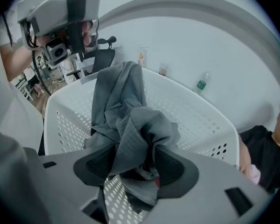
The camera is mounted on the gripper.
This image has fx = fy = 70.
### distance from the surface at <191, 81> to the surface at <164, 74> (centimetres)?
Somewhere around 26.6 cm.

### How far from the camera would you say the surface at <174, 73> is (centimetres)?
Maybe 65.4 cm.

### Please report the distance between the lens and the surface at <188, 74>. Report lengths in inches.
Depth: 22.4 in.

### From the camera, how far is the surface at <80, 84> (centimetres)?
It's 14.3 cm away.

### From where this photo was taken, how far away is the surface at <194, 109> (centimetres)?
Approximately 14.9 cm.

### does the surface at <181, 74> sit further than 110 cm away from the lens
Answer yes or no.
no

